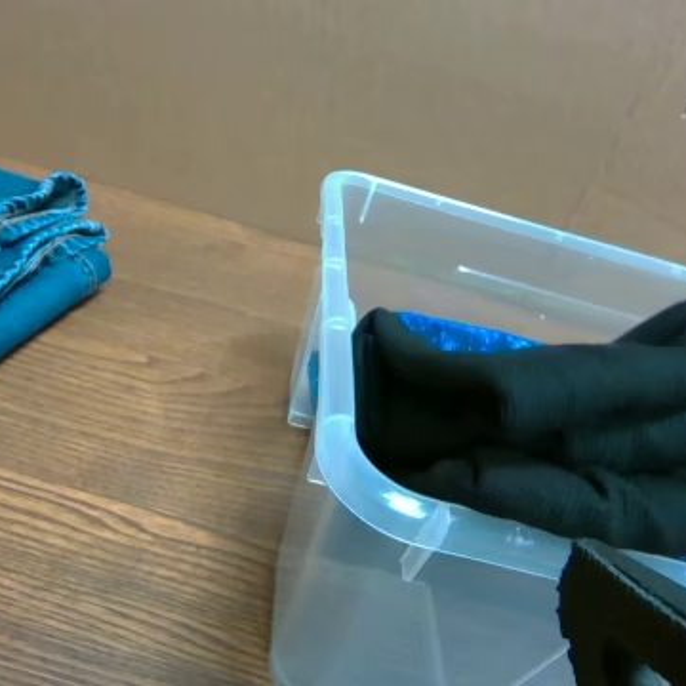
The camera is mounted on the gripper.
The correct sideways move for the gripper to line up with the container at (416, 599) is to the right.
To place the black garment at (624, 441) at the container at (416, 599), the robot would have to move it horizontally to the left in the image.
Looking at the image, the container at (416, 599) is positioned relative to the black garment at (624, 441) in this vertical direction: down.
